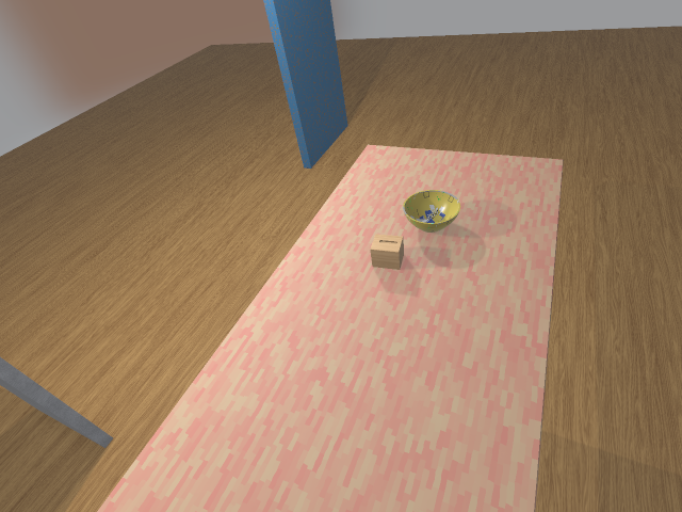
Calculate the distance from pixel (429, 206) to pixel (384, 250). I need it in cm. 21.5 cm
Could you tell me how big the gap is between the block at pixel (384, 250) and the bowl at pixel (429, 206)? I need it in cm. 5.2 cm
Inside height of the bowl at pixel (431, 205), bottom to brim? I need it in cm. 5.8 cm
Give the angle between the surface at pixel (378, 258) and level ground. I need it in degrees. 90 degrees
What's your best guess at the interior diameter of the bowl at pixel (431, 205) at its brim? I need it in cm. 12.5 cm
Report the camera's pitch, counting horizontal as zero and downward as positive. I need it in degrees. 43 degrees
